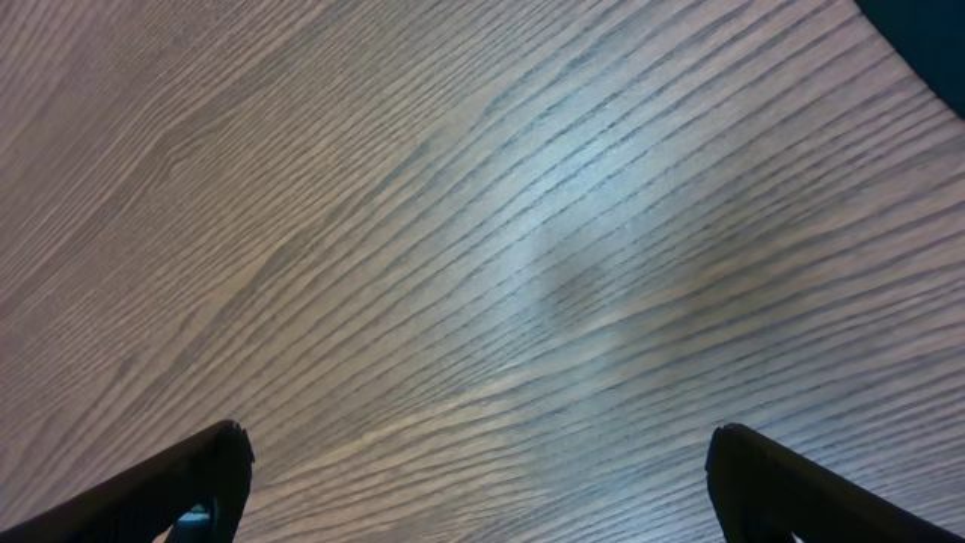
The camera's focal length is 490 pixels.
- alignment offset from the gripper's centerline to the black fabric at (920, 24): Right 6 inches, up 3 inches.
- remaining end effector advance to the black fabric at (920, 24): 5 inches.
